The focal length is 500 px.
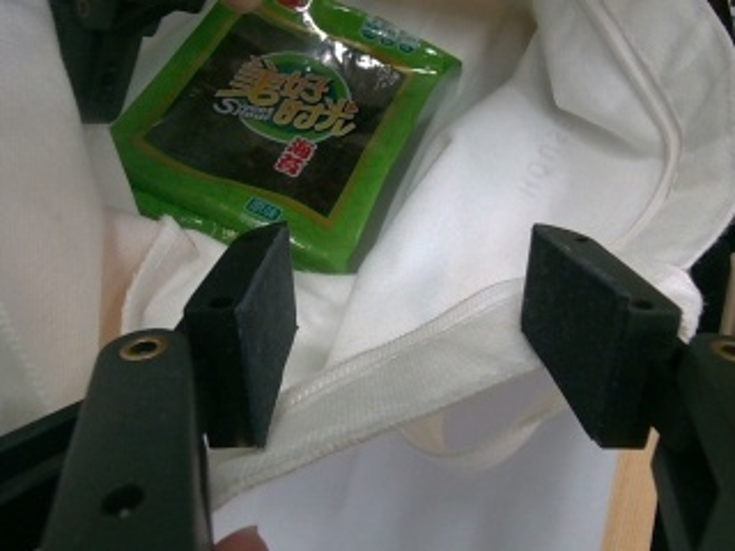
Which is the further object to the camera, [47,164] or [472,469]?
[472,469]

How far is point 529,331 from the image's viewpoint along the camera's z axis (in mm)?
109

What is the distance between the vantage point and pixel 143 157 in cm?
19.1

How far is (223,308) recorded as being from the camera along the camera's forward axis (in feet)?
0.257

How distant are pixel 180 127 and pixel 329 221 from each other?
0.073 m

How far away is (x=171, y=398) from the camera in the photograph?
2.54 inches

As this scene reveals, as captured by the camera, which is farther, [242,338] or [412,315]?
[412,315]

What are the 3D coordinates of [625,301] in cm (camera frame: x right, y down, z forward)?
(4.1, 0.4, 7.7)

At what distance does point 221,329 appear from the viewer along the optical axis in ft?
0.257

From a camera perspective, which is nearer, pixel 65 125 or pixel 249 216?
pixel 65 125

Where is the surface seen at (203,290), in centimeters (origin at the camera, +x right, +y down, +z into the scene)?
(-2.8, 0.3, 8.5)

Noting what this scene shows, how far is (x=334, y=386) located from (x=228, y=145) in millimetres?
132

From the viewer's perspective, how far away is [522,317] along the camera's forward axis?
11.3cm

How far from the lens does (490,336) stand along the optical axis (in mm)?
114

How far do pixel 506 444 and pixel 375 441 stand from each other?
1.98 inches

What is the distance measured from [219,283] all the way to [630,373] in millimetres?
70

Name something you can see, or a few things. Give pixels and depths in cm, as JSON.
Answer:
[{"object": "green packet", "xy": [285, 120], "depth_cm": 21.1}]

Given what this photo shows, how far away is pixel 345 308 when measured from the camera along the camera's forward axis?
0.554ft
